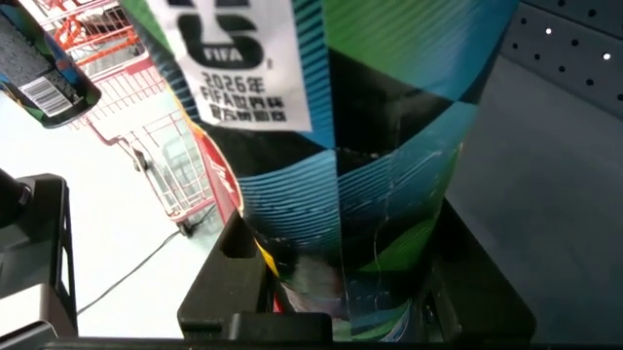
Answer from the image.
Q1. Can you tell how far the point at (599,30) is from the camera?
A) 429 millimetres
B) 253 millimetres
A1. B

